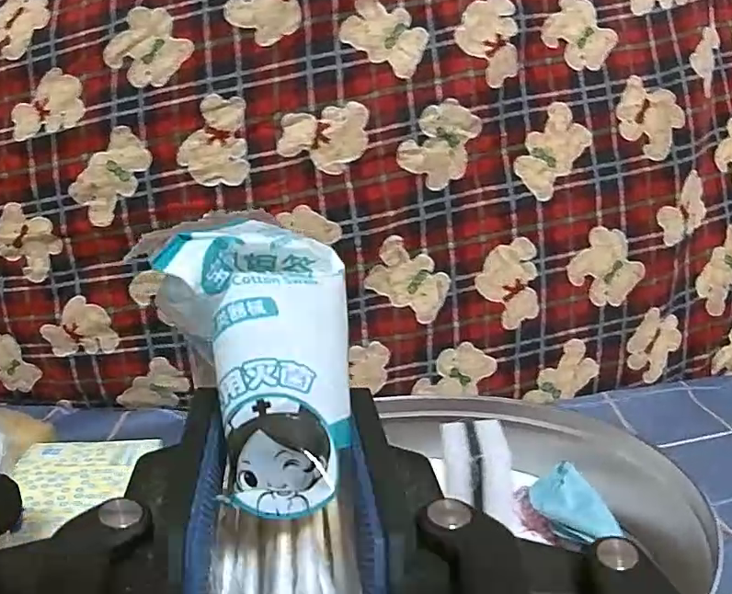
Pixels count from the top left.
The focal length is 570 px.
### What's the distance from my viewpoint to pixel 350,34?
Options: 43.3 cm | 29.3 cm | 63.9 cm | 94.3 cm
43.3 cm

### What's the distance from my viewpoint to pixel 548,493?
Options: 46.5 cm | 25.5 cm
25.5 cm

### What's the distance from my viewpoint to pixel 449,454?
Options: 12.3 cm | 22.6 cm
22.6 cm

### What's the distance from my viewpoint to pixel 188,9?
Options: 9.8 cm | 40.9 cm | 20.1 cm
40.9 cm

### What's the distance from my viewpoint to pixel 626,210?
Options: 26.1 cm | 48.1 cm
48.1 cm

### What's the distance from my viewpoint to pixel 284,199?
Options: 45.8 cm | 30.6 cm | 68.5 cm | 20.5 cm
45.8 cm

